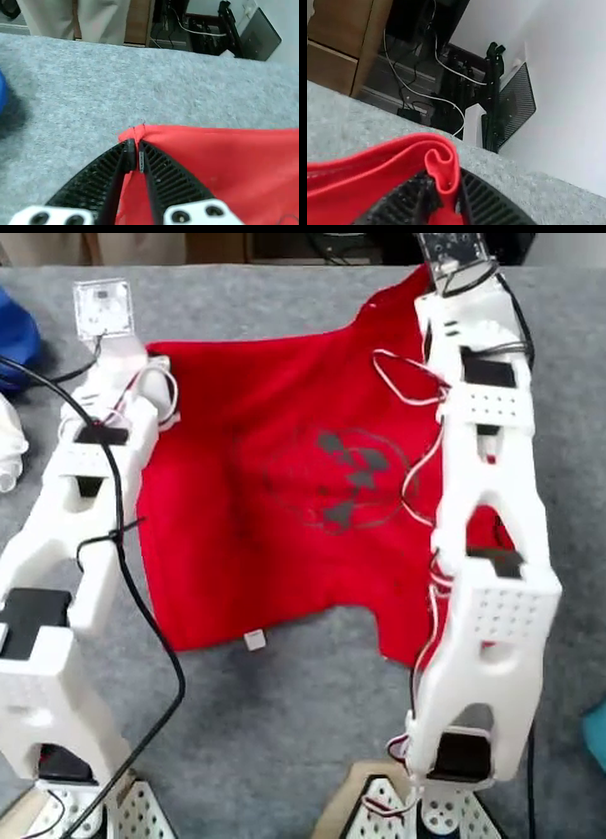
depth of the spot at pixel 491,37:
1.101m
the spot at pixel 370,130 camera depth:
0.288m
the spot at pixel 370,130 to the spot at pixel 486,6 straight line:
0.888m
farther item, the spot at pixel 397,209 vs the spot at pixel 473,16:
The spot at pixel 473,16
